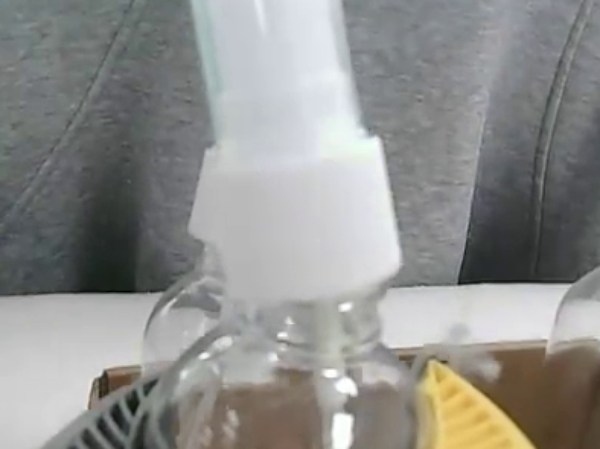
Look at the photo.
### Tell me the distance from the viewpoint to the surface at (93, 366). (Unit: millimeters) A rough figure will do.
289 mm.

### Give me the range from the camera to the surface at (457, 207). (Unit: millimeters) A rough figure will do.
372 mm.

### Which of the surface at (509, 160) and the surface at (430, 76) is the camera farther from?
The surface at (509, 160).

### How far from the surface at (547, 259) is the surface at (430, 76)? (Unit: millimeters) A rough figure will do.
163 mm.

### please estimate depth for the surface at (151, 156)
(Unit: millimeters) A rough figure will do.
366 mm.

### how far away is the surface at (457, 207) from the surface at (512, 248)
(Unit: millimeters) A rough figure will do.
87 mm.

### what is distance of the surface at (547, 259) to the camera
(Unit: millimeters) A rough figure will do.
441 mm.

